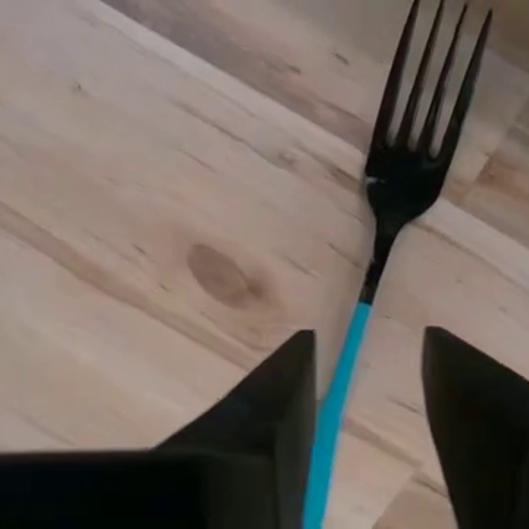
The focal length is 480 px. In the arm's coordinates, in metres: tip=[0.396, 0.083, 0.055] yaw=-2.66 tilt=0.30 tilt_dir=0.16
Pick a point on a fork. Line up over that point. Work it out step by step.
Fork: at (409, 162)
Spot straight below the gripper: (399, 277)
Gap right in the picture ~ 0.001 m
Gap up in the picture ~ 0.039 m
Picture right, in the arm's axes = (cos(yaw), sin(yaw)) = (cos(-2.66), sin(-2.66)) = (-0.886, -0.463)
Picture up, in the arm's axes = (-sin(yaw), cos(yaw)) = (0.463, -0.886)
Move = gap right * picture right + gap up * picture up = 0.001 * (-0.886, -0.463) + 0.039 * (0.463, -0.886) = (0.017, -0.035) m
New position = tip + move = (0.396, 0.083) + (0.017, -0.035) = (0.413, 0.048) m
Distance to move = sqrt(0.017**2 + (-0.035)**2) = 0.039 m
Lined up before the move (within 0.02 m)? 0.039 >= 0.02, so no
